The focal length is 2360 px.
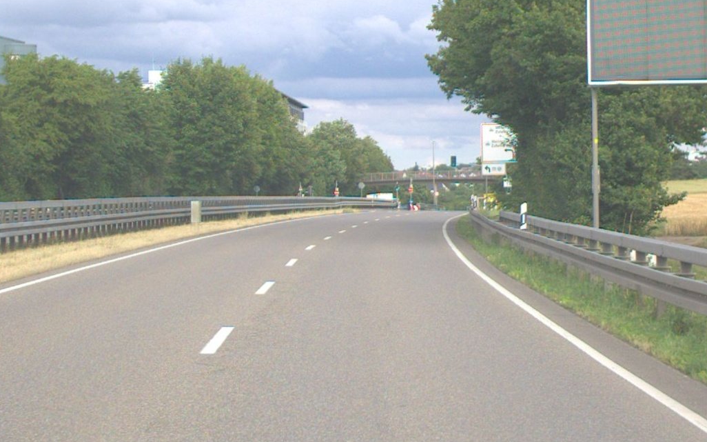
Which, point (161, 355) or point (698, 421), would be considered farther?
point (161, 355)

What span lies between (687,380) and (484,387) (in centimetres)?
191

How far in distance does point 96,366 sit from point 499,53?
5248cm

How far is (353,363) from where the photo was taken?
19813 mm

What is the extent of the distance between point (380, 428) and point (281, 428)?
2.01 feet

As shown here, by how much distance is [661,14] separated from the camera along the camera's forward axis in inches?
1563

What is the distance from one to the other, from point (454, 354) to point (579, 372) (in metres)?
2.37

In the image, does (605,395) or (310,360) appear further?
(310,360)

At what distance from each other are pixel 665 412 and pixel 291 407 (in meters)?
2.55

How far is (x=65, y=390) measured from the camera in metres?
17.1

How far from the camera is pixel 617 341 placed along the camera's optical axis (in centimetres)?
2302

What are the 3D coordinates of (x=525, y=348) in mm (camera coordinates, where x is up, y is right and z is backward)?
(-1175, 1596, -21870)

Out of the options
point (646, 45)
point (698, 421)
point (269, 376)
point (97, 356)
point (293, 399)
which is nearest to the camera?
point (698, 421)

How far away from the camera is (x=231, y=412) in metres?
15.6

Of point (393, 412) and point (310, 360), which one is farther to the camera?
point (310, 360)

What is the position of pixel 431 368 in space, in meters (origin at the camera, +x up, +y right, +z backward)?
(-1.22, 0.65, -19.61)

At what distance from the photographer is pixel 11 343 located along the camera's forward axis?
21.9m

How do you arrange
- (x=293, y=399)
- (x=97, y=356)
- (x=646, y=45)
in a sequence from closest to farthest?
(x=293, y=399)
(x=97, y=356)
(x=646, y=45)

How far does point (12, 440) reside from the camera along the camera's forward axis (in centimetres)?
1390

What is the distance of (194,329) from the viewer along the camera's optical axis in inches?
964

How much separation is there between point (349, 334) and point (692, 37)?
17.4 metres

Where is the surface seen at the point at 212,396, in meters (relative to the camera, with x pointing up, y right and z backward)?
(-1.24, -1.00, -16.75)

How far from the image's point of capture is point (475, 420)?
15.3 meters
